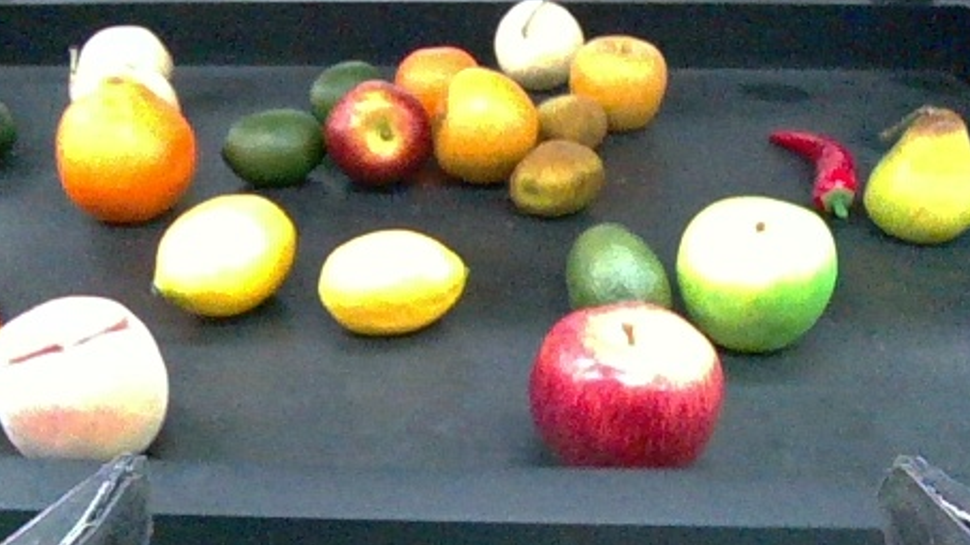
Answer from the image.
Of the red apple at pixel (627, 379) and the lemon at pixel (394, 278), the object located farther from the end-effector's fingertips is the lemon.
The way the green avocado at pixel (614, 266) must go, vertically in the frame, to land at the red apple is down.
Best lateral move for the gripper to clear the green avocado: left.
